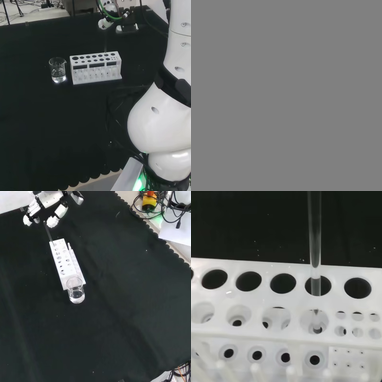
Query: Range to pixel (x=224, y=241)?
Options: 81 centimeters | 170 centimeters | 354 centimeters | 39 centimeters
Result: 39 centimeters
Query: What is the distance between the camera and pixel (x=292, y=241)?
Options: 75 centimeters | 38 centimeters
Result: 38 centimeters
Query: What distance separates pixel (x=348, y=366) from the camera?
Options: 46 centimeters | 27 centimeters
Result: 27 centimeters
